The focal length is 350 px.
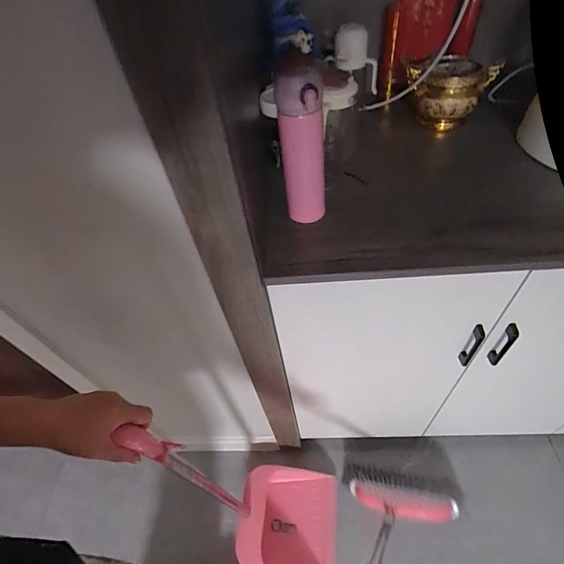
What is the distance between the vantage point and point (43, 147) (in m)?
0.382

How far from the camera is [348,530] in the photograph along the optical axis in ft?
3.352

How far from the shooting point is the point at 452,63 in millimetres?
675

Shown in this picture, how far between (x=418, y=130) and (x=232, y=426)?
94.2cm

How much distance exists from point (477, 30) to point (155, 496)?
154.2cm

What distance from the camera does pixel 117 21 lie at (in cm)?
28.5

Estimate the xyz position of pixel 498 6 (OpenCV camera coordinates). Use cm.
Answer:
(40.8, -51.9, 65.7)

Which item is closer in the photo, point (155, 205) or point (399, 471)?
point (155, 205)

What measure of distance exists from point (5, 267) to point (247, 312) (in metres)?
0.369

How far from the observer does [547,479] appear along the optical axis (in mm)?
1052

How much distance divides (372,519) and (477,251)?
35.58 inches

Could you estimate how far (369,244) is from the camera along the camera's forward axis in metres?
0.526

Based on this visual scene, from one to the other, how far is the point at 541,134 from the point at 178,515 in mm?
1369

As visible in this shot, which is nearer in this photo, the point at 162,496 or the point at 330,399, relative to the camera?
the point at 330,399

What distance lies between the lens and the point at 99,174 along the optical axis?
412 mm

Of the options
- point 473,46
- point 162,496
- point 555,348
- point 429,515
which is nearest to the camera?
point 473,46

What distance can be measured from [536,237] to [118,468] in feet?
4.512

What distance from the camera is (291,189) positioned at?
53.9 cm

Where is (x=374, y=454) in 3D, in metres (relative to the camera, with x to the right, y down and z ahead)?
(0.305, 0.565, 1.145)

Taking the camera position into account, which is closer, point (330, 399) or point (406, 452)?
point (330, 399)

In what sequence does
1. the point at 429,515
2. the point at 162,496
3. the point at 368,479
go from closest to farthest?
the point at 429,515 → the point at 368,479 → the point at 162,496

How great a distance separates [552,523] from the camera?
972 mm

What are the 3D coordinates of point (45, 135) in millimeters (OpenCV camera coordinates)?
(-248, -153, 366)
